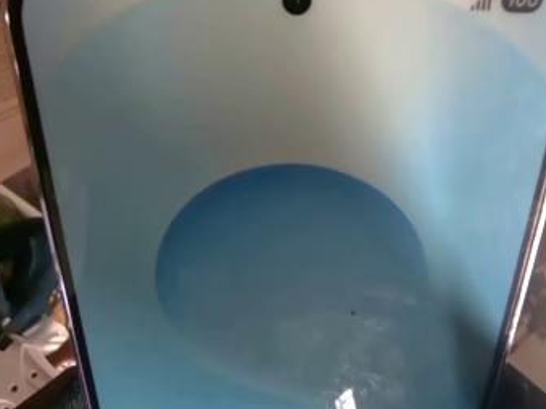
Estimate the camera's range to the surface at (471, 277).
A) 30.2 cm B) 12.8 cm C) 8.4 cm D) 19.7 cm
C) 8.4 cm

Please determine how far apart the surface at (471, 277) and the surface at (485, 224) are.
0.9 cm

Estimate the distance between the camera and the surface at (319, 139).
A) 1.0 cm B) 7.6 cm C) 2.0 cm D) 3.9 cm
B) 7.6 cm

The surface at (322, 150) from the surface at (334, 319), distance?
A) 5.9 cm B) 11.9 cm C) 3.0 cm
C) 3.0 cm

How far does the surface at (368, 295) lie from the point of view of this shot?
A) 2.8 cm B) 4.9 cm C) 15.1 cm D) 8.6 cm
D) 8.6 cm

